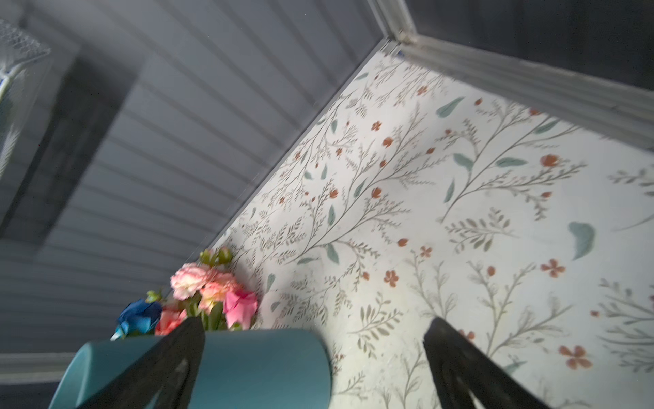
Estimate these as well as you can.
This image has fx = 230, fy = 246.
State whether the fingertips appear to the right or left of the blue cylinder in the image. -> Right
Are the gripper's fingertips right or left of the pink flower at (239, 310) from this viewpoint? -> Right
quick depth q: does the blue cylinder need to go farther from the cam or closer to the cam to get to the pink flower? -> Farther
